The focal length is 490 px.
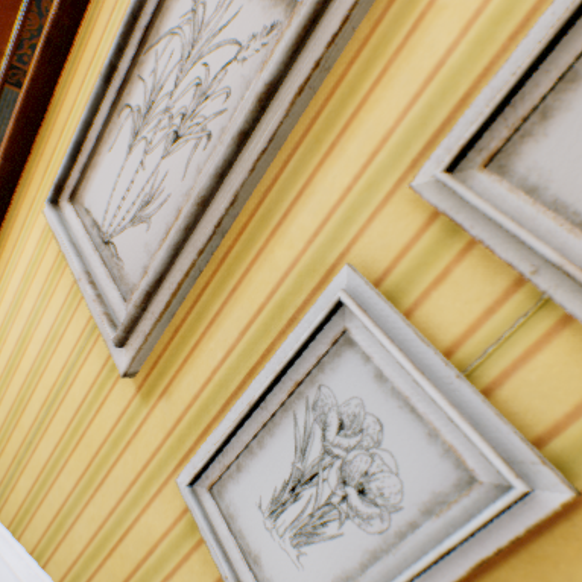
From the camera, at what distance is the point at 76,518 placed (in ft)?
4.15

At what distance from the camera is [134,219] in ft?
4.11

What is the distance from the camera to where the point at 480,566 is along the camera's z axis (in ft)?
2.09

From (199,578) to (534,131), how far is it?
0.98 m

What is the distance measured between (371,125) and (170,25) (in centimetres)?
71

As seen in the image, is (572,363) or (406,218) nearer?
(572,363)

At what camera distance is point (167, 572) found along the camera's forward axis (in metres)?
1.00

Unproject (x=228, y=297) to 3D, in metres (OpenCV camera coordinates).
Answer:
(-0.13, 0.02, 1.02)

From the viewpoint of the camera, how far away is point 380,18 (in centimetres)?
89

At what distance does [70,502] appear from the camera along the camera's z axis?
4.25 feet

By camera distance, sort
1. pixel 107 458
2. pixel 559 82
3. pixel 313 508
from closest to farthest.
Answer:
pixel 559 82, pixel 313 508, pixel 107 458

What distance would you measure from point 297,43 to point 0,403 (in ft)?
5.21

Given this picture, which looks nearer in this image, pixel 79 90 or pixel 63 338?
pixel 63 338

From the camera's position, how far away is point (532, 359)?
647 millimetres

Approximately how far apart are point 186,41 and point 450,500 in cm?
114

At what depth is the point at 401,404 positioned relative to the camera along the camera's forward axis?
0.73 m

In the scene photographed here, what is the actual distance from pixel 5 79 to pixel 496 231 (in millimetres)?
3327

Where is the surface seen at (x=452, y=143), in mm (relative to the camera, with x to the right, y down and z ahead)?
(227, -206, 745)

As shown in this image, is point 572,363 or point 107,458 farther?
point 107,458

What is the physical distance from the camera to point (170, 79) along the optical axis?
124cm

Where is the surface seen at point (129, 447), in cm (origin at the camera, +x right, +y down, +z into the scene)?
(-41, 40, 116)

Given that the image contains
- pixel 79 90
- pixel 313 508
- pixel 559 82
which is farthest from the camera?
pixel 79 90

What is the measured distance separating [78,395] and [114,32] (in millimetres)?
1086
